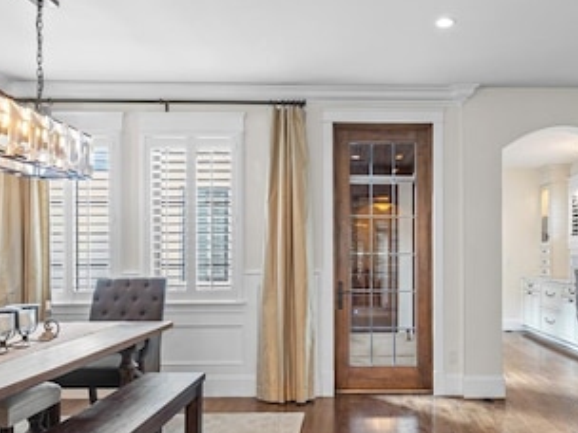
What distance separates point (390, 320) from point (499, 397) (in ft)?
3.80

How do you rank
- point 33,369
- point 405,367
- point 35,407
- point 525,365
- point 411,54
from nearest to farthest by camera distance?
point 33,369, point 35,407, point 411,54, point 405,367, point 525,365

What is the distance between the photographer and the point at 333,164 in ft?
16.3

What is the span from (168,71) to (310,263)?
191 cm

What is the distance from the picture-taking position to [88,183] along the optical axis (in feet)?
17.1

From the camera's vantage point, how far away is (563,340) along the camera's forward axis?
6843 millimetres

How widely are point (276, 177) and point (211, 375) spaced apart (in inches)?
72.2

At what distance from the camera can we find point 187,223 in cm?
508

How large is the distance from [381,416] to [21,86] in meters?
4.09

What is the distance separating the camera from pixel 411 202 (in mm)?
4922

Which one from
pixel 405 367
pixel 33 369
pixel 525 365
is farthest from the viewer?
pixel 525 365

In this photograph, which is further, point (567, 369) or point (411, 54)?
point (567, 369)

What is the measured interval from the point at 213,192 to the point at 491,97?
2571 mm

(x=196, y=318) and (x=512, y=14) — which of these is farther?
(x=196, y=318)

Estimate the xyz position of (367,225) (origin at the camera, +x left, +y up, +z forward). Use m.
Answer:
(-0.73, -0.08, 4.96)

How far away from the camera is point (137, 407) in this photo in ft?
9.84

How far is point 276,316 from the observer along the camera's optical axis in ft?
15.5

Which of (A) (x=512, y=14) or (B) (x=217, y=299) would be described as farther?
(B) (x=217, y=299)

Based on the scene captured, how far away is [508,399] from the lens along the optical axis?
449cm

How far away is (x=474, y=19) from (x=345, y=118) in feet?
5.61

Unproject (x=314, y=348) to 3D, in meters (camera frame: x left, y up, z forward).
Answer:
(-0.24, -1.15, 4.75)

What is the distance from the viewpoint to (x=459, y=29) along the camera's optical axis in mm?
3544

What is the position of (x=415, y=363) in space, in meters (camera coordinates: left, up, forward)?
(-1.14, -1.32, 4.80)
